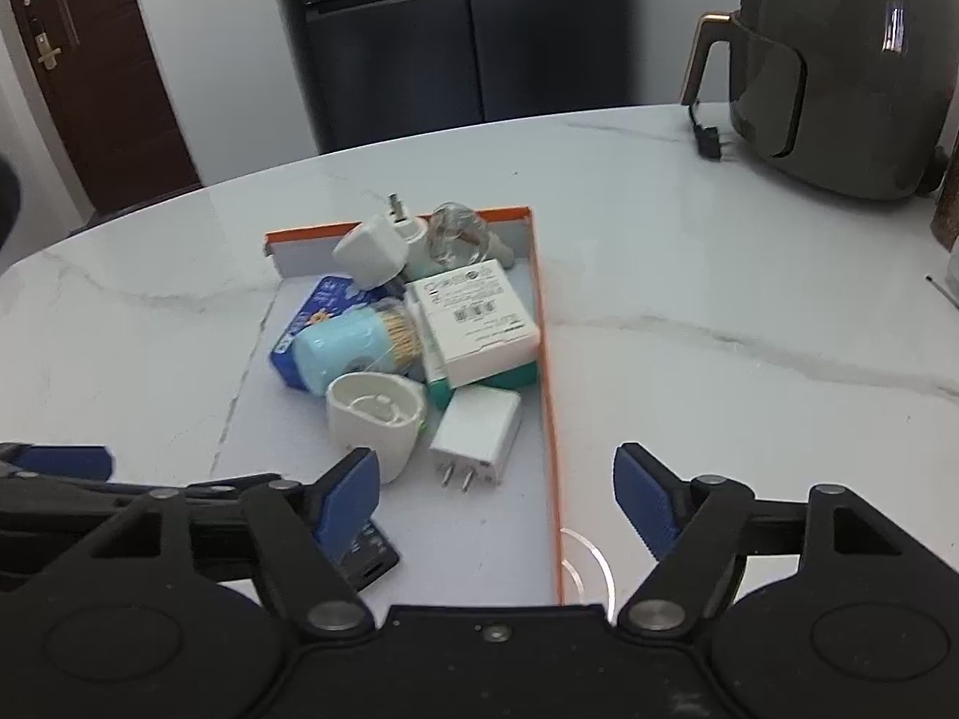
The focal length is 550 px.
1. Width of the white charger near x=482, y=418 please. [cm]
I'd put it at 4.3 centimeters.
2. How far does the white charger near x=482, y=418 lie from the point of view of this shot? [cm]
Roughly 31.3 centimeters from the viewpoint.
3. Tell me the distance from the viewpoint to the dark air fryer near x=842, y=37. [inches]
14.7 inches, roughly.
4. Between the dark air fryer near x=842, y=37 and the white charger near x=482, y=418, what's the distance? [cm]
They're about 45.3 centimeters apart.
